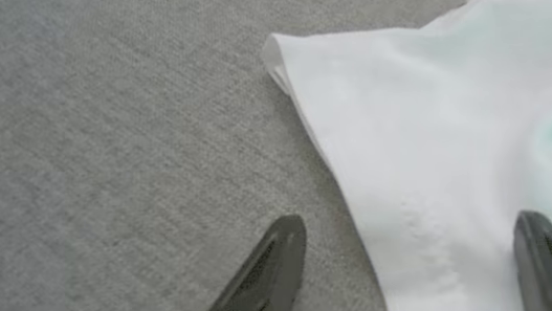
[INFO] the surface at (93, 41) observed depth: 163 mm
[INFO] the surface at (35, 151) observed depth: 135 mm
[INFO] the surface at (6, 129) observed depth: 140 mm
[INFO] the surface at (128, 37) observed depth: 165 mm
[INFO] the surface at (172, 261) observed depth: 115 mm
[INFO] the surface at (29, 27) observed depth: 168 mm
